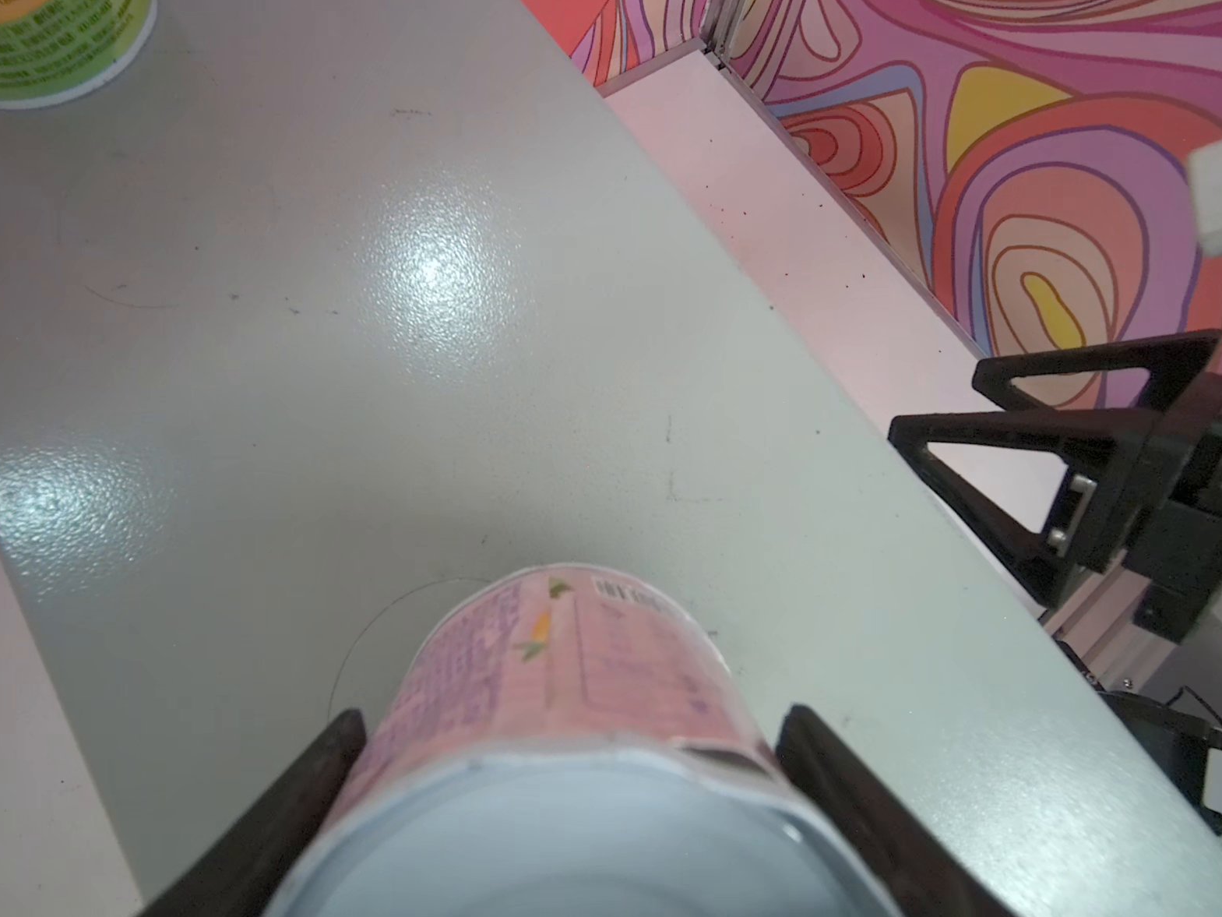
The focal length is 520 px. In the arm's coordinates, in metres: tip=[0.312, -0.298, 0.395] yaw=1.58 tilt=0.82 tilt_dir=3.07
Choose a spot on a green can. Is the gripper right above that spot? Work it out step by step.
Green can: pixel (6, 46)
Spot straight below the gripper: (551, 723)
Gap right in the picture ≈ -0.157 m
Gap up in the picture ≈ 0.166 m
Picture right, in the arm's axes = (cos(yaw), sin(yaw)) = (cos(1.58), sin(1.58)) = (-0.009, 1.000)
Picture up, in the arm's axes = (-sin(yaw), cos(yaw)) = (-1.000, -0.009)
Move = gap right × picture right + gap up × picture up = -0.157 × (-0.009, 1.000) + 0.166 × (-1.000, -0.009) = (-0.165, -0.158) m
Target = tip + move = (0.312, -0.298) + (-0.165, -0.158) = (0.147, -0.456) m
Distance to move = √((-0.165)² + (-0.158)²) = 0.228 m
Lined up (within 0.02 m)? 0.228 ≥ 0.02, so no
